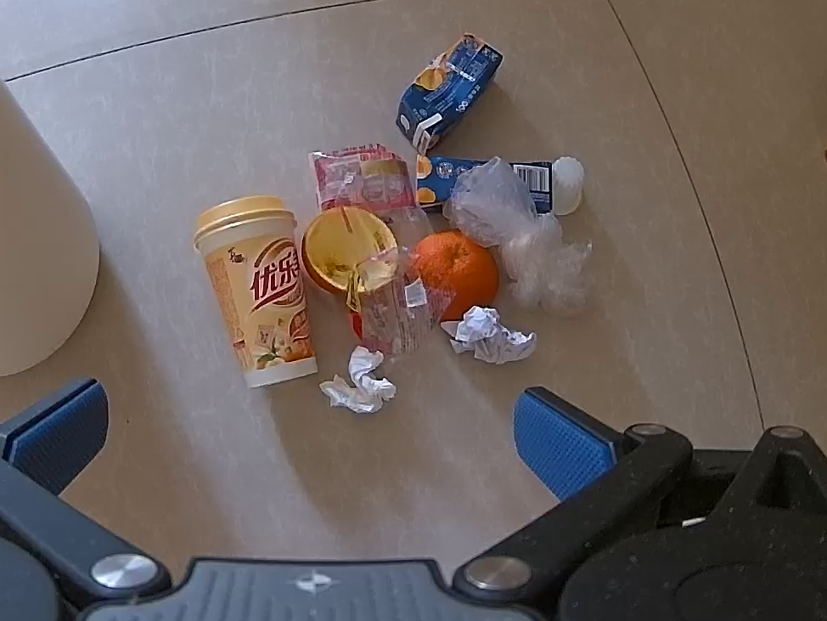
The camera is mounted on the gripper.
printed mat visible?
No.
Locate a yellow cup and estimate the distance from the camera (meters).
<259, 289>, 0.472 meters
